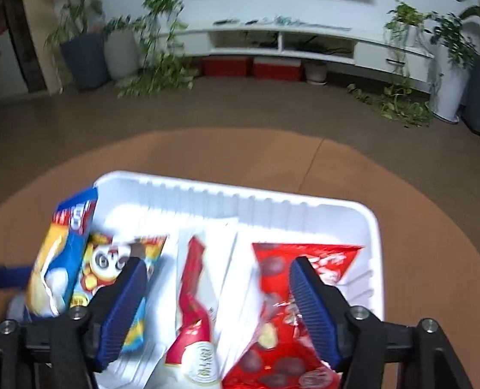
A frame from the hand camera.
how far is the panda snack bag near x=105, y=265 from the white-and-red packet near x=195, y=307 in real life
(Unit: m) ~0.083 m.
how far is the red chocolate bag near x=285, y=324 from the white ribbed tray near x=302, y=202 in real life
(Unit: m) ~0.118 m.
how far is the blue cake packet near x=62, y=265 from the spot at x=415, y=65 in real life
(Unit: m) ~1.998 m.
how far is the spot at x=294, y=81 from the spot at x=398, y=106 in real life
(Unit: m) ~0.805 m.
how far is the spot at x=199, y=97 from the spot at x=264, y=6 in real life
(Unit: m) ~0.932 m.
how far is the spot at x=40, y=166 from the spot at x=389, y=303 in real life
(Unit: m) ~1.752 m.
